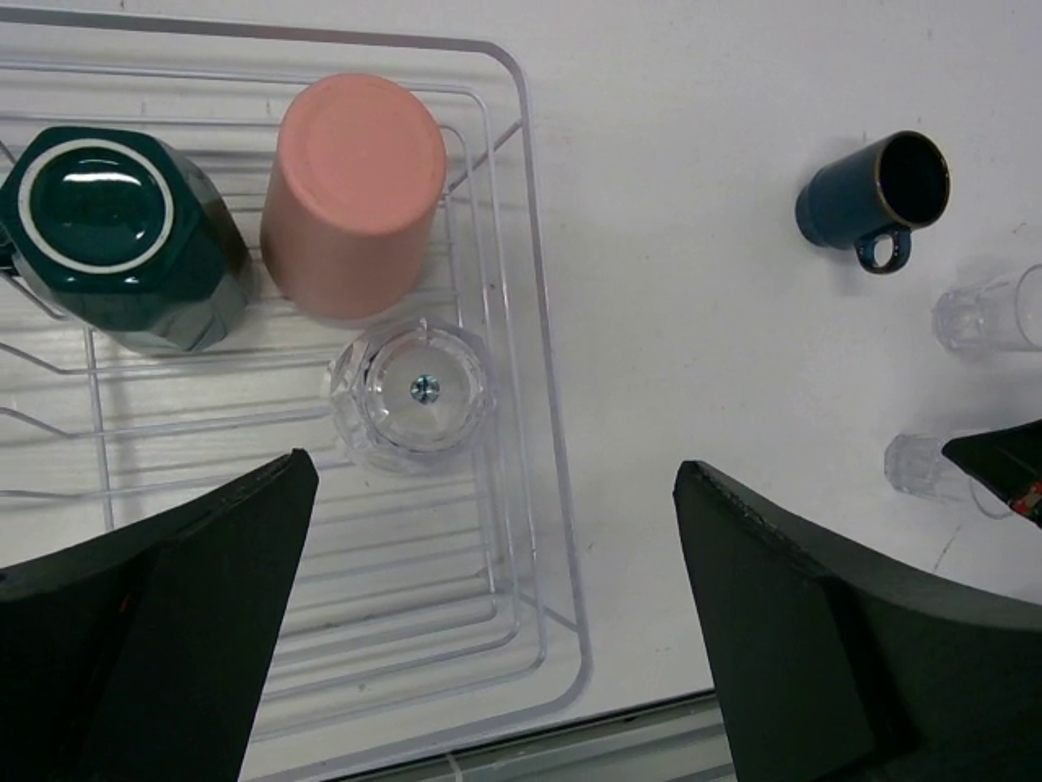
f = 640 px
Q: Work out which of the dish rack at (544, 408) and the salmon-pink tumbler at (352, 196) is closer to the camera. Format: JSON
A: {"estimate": "salmon-pink tumbler"}
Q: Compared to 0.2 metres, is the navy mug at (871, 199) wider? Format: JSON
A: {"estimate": false}
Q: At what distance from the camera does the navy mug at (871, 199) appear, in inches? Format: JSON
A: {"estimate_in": 16}
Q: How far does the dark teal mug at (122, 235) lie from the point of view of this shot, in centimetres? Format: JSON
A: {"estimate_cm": 22}
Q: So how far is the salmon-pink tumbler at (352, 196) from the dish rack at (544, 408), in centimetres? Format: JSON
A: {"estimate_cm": 21}
